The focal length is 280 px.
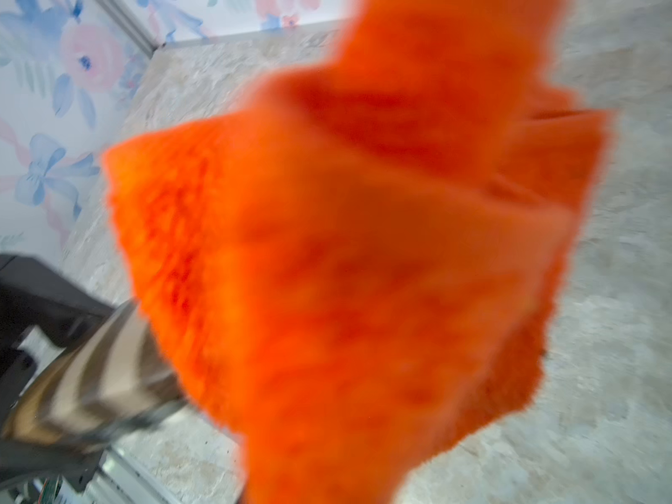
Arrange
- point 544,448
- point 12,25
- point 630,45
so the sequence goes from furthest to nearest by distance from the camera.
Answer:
1. point 12,25
2. point 630,45
3. point 544,448

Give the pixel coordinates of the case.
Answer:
(95,393)

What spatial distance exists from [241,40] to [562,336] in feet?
2.322

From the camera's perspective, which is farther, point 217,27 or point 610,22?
point 217,27

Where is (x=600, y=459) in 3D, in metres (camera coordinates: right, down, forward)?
(0.223, 0.165, 0.267)

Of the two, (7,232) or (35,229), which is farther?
(35,229)

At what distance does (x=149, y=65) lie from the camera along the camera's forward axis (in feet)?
2.193

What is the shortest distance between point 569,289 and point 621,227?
0.251 feet

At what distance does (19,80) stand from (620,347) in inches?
39.22

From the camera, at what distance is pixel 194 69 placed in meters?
0.600

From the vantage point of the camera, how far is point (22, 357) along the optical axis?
0.151 metres

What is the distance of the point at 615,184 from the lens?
0.325 metres

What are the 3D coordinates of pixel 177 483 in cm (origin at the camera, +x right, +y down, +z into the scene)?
(-20.9, 28.4, 34.9)

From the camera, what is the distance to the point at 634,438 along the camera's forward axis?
0.875 feet

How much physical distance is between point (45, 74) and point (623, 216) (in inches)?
38.36

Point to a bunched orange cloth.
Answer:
(356, 261)

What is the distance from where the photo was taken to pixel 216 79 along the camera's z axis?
56.5 cm

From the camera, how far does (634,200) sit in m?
0.318

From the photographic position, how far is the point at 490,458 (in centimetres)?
28.4
